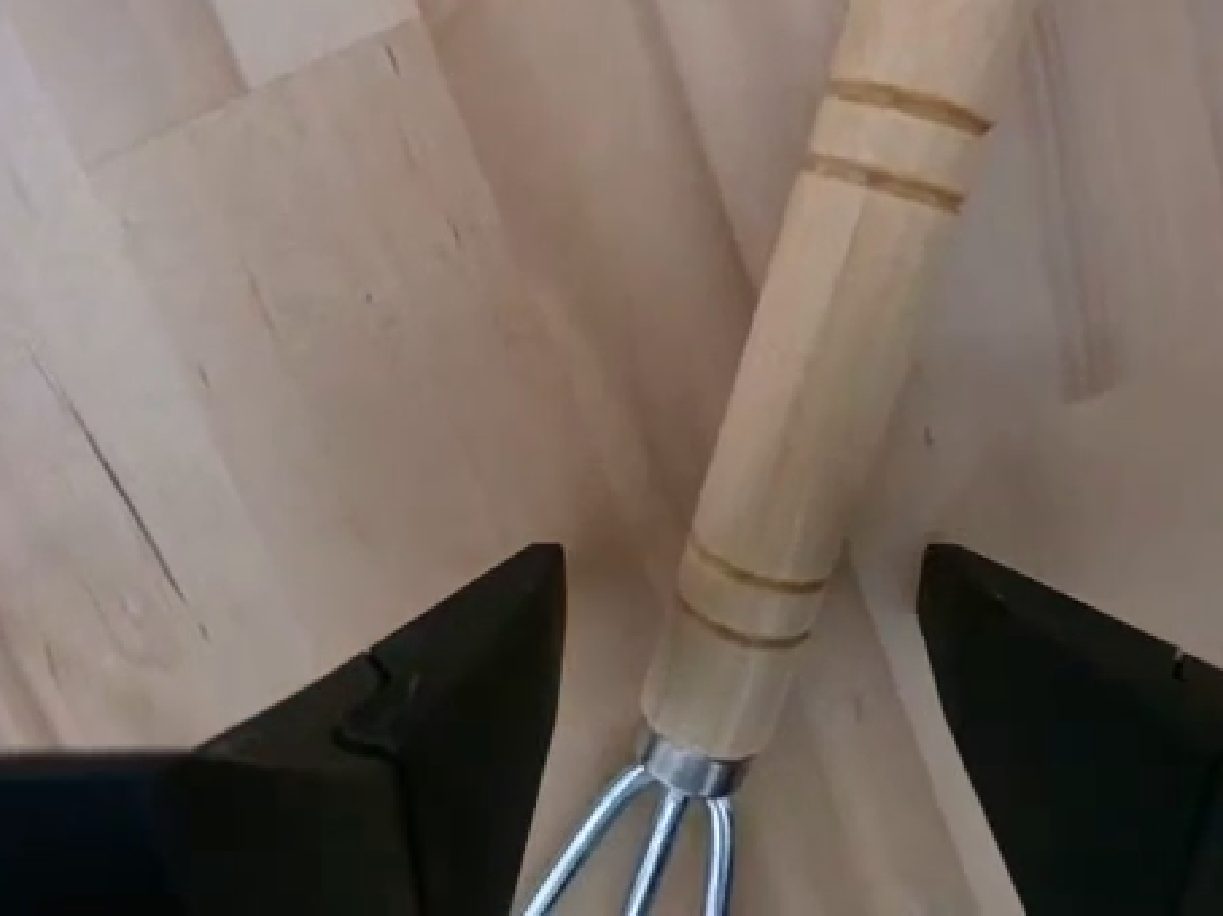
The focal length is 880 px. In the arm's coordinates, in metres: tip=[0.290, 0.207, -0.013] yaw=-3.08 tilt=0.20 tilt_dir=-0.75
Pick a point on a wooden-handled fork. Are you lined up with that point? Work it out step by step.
Wooden-handled fork: at (801, 459)
Going straight down, the gripper lands at: (753, 590)
Gap right in the image ≈ 0.005 m
Gap up in the image ≈ 0.020 m
Image right, in the arm's axes = (cos(yaw), sin(yaw)) = (cos(-3.08), sin(-3.08)) = (-0.998, -0.062)
Image up, in the arm's axes = (-sin(yaw), cos(yaw)) = (0.062, -0.998)
Move = gap right · image right + gap up · image up = 0.005 · (-0.998, -0.062) + 0.020 · (0.062, -0.998) = (-0.004, -0.020) m
New position = tip + move = (0.290, 0.207) + (-0.004, -0.020) = (0.286, 0.187) m
Distance to move = √((-0.004)² + (-0.020)²) = 0.02040 m
Lined up (within 0.02 m)? 0.02040 ≥ 0.02, so no
